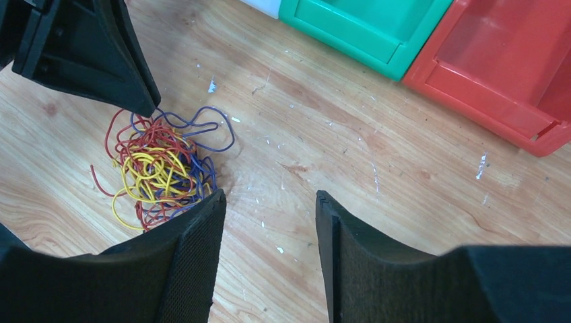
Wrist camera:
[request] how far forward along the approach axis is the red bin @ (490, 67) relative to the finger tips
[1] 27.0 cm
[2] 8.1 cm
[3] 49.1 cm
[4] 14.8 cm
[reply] [4]
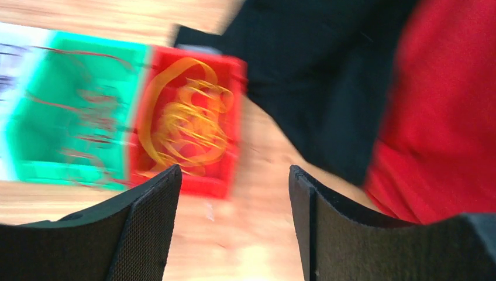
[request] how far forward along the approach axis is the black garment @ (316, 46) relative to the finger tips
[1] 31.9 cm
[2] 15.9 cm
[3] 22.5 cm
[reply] [3]
